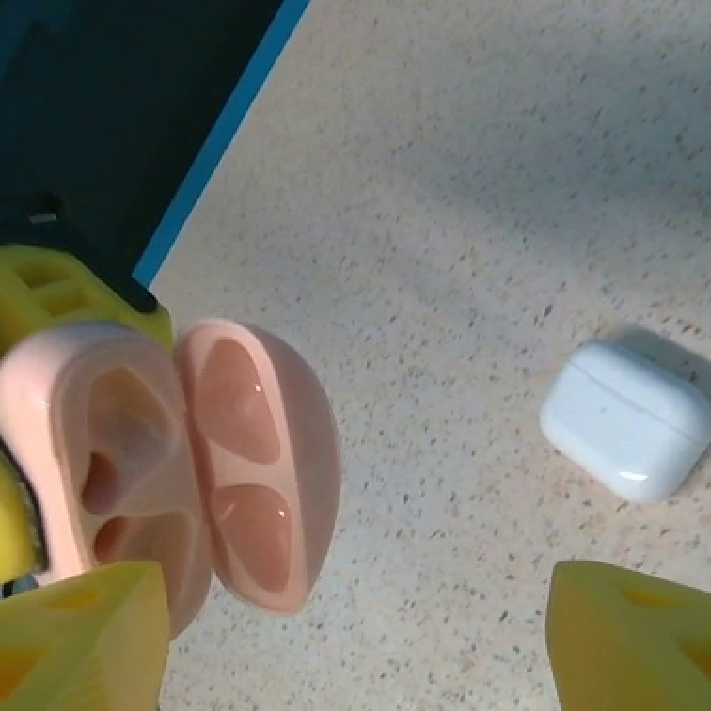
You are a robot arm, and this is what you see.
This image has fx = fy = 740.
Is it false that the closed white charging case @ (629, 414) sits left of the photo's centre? yes
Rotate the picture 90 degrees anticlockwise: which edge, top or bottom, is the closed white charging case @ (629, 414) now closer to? top
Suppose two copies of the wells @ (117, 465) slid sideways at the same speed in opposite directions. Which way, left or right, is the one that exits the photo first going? left
